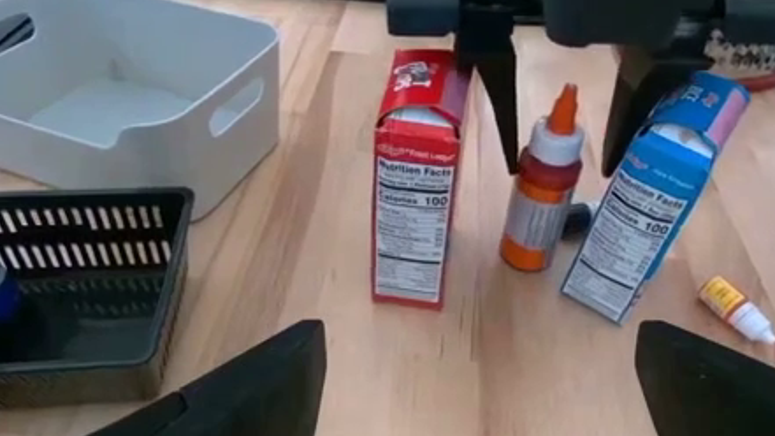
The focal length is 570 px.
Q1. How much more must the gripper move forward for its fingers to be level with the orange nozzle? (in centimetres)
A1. Around 19.6 cm to go.

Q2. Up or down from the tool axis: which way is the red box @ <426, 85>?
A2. You'd move up.

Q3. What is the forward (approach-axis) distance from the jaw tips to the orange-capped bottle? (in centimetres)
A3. Something like 20.3 cm.

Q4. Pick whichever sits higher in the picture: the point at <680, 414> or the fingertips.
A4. In the picture, the fingertips appear higher than the point at <680, 414>.

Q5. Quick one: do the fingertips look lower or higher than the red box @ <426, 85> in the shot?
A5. In the shot, the fingertips appear lower than the red box @ <426, 85>.

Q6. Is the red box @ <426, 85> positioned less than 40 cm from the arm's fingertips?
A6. Yes.

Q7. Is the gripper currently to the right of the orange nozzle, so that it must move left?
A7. No.

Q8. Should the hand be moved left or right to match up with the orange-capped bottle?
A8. That's right.

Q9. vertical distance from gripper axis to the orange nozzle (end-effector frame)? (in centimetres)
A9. 2.2 cm up in the wrist view.

